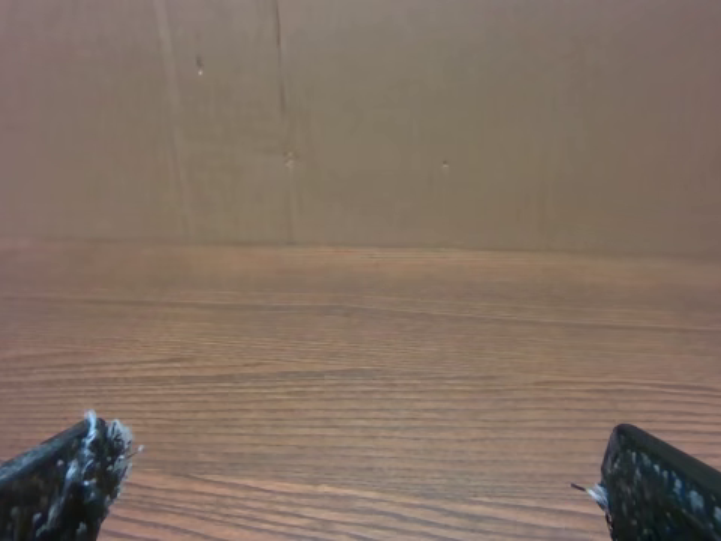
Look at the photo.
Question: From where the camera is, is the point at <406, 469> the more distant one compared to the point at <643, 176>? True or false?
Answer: False.

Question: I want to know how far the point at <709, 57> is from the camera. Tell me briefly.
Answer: Roughly 50.6 centimeters.

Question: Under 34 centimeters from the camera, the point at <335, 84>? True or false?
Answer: False.

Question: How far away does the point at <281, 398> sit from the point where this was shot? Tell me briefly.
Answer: 38.7 centimeters, roughly.

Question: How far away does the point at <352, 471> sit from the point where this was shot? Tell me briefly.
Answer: That's 32.1 centimeters.

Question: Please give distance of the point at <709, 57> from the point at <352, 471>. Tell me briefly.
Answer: About 55.2 centimeters apart.

